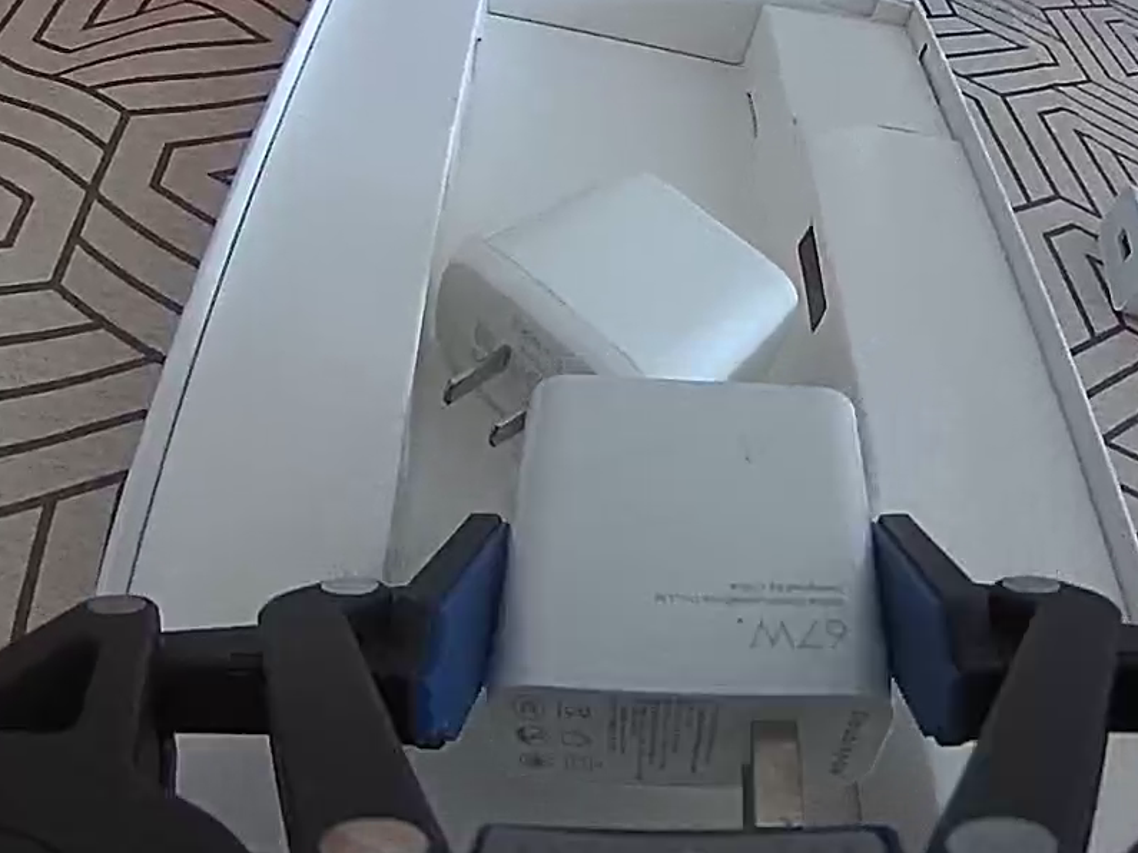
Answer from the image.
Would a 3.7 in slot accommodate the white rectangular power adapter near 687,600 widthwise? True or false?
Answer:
true
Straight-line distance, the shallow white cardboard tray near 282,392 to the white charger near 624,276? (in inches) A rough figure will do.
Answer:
3
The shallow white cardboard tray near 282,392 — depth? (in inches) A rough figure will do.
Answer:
6
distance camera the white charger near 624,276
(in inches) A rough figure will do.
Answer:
8
